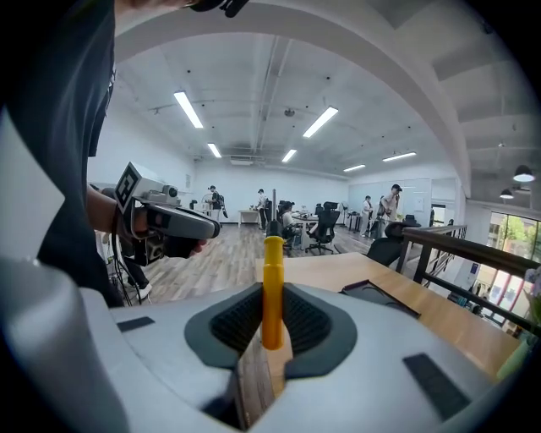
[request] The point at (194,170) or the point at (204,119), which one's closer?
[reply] the point at (204,119)
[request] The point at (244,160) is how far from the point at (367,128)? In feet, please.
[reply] 15.3 ft
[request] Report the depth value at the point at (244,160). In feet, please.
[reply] 16.7 ft
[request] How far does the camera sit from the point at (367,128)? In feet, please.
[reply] 9.5 ft
